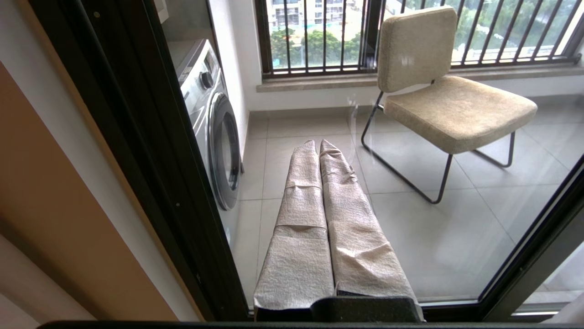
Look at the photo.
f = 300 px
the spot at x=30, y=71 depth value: 369mm
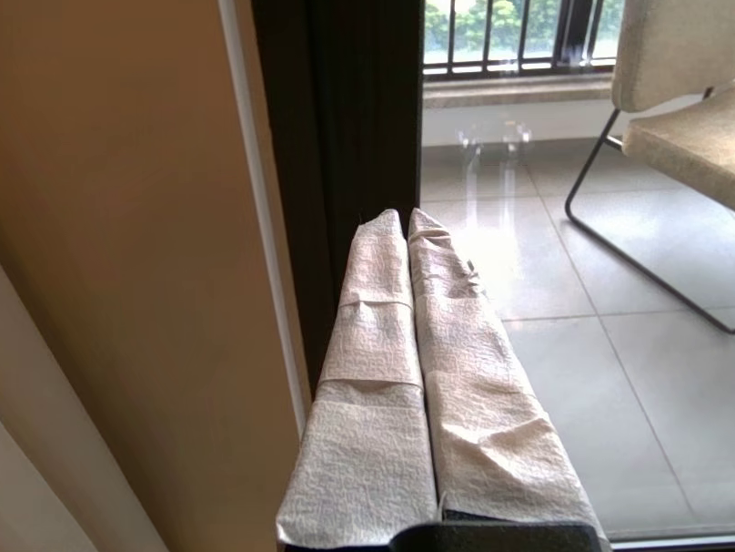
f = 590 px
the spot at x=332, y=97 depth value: 453mm
